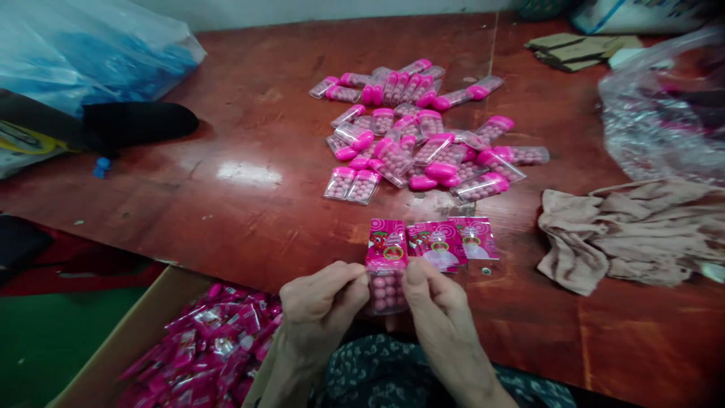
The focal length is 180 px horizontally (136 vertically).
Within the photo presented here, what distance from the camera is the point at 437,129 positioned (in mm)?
275

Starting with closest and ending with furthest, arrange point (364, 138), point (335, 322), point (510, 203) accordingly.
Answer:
point (335, 322) < point (510, 203) < point (364, 138)

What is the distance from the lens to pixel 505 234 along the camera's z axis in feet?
0.75

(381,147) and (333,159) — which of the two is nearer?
(381,147)

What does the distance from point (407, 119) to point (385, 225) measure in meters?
0.26

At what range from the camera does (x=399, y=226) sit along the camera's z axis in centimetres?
17.4

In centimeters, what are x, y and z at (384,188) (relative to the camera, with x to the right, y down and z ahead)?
(2.7, -2.9, 27.4)

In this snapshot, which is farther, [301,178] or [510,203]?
[301,178]

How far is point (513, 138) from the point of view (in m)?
0.29

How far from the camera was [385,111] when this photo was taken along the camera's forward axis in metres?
0.33

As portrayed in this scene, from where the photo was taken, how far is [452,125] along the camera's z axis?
1.023ft

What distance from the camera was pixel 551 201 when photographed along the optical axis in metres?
0.23

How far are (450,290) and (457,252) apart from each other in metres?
0.08

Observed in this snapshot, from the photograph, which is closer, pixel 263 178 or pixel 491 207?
pixel 491 207

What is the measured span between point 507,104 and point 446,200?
0.27 m

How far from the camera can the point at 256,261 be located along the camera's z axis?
250mm

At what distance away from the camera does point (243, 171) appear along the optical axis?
0.32 m

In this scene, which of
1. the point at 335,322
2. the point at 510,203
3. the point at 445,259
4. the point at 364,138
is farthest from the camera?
the point at 364,138

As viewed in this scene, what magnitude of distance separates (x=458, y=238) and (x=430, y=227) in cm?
3.6

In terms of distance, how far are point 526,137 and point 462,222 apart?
0.729 ft

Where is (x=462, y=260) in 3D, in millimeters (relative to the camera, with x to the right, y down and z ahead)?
(113, 91, 209)

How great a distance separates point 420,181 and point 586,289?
0.24m

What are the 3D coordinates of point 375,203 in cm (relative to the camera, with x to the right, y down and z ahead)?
(1.3, 0.2, 26.7)
